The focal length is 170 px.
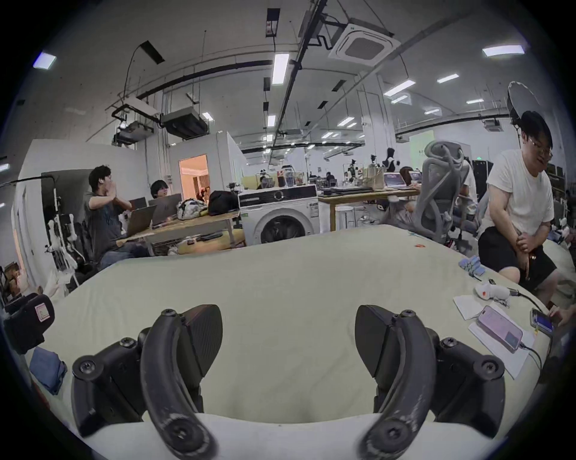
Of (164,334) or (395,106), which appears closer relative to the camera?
(164,334)

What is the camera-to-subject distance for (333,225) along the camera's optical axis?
4.453ft

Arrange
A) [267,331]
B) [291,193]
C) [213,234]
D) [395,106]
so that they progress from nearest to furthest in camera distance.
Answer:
[267,331] < [291,193] < [213,234] < [395,106]

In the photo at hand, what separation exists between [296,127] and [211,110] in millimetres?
4218

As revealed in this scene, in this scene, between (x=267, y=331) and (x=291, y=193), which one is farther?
(x=291, y=193)

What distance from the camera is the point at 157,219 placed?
115.5 centimetres

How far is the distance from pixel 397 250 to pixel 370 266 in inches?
7.86

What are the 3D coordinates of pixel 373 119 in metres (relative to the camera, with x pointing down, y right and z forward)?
(-4.039, 3.125, 4.889)

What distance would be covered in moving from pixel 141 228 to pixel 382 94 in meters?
7.892

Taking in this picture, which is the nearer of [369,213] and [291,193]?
[291,193]

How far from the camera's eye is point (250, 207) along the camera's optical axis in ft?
3.894

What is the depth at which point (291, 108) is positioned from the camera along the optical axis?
7025 millimetres

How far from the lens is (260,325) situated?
14.14 inches

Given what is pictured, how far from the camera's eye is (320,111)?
7253 mm

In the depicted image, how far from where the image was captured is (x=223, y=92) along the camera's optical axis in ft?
16.279

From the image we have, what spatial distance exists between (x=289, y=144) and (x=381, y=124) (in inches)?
171.39

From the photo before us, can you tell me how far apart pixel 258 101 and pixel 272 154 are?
106.39 inches

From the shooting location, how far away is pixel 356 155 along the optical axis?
705.9 centimetres

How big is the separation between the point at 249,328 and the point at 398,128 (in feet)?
33.885

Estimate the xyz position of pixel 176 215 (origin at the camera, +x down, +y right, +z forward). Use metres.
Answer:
(-0.125, -0.923, 1.216)

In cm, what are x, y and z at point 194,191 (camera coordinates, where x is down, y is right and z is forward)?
(-147.8, -353.1, 574.5)

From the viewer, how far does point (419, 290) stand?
1.208 feet

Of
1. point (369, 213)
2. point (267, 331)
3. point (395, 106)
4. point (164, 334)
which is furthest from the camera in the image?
point (395, 106)
